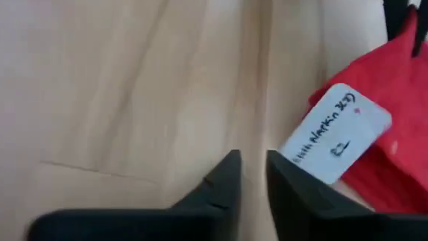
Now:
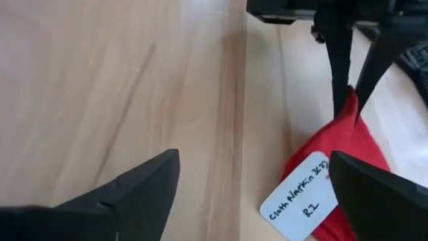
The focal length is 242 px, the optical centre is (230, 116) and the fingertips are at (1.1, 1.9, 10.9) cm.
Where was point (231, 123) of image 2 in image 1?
[254, 66]
